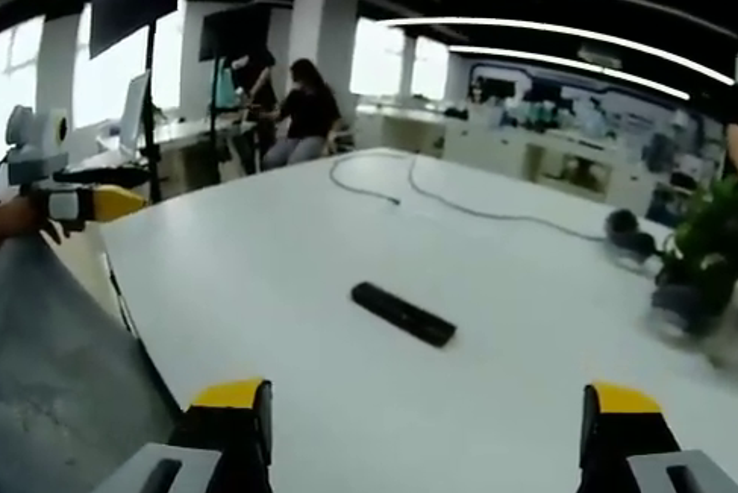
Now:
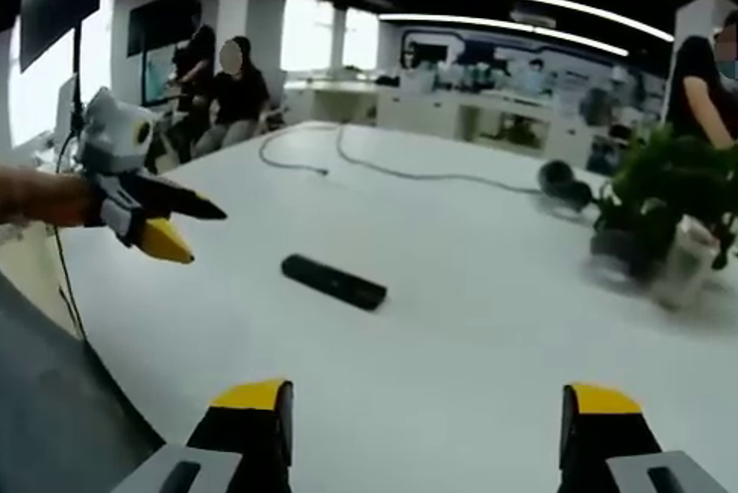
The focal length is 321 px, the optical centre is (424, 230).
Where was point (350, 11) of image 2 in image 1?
[421, 40]
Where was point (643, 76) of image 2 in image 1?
[703, 121]
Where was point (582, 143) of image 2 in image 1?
[644, 190]
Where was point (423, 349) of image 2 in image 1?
[486, 390]
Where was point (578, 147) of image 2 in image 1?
[639, 194]
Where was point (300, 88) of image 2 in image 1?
[370, 113]
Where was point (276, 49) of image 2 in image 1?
[347, 71]
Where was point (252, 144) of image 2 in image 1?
[322, 164]
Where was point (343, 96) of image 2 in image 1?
[411, 124]
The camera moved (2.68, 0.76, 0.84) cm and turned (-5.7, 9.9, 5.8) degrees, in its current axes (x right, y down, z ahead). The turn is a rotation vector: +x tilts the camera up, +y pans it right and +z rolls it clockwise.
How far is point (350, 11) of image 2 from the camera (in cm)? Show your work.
In image 1: (421, 40)
Lens distortion: too large to triangulate
Depth by eye ≈ 508.4 cm
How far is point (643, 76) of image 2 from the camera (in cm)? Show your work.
In image 1: (703, 121)
Lens distortion: too large to triangulate
Depth by eye ≈ 428.9 cm
